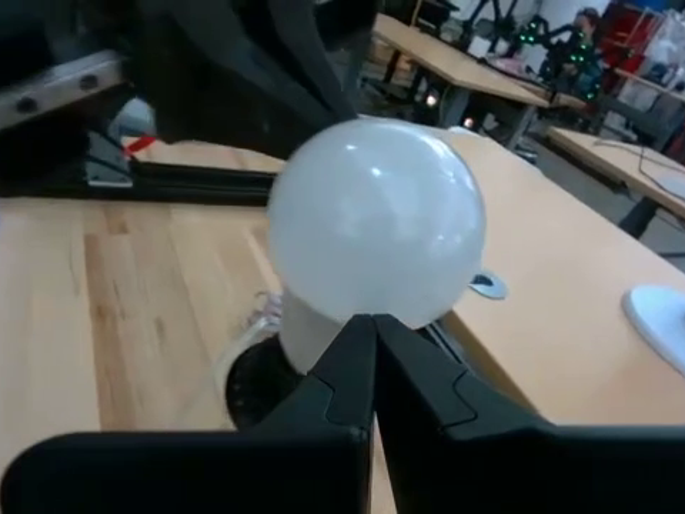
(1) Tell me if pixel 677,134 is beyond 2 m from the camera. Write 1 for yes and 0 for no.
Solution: 1
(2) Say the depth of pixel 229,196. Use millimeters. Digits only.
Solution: 616
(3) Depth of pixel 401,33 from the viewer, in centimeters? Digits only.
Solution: 297.2
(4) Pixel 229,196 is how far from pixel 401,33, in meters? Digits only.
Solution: 2.764
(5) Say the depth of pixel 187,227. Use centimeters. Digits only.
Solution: 55.3
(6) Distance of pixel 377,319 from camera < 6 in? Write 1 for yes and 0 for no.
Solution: 1
